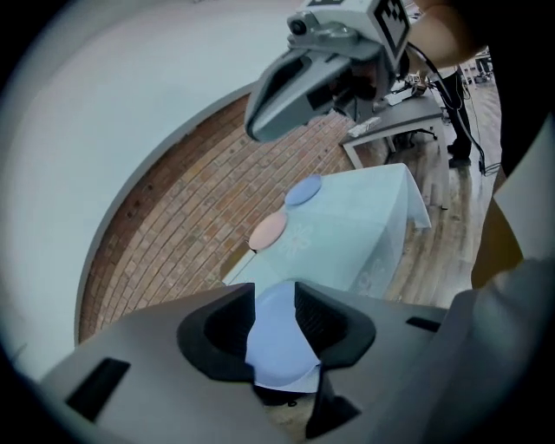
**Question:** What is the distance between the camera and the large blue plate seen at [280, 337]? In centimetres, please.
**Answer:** 27.0 centimetres.

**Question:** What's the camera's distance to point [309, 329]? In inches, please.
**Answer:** 3.0 inches.

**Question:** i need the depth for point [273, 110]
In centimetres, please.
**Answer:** 8.0 centimetres.

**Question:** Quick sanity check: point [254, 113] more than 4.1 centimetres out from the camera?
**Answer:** Yep.

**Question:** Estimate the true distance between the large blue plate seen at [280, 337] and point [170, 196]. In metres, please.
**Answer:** 0.816 metres.

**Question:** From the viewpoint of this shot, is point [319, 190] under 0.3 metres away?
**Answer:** Nope.

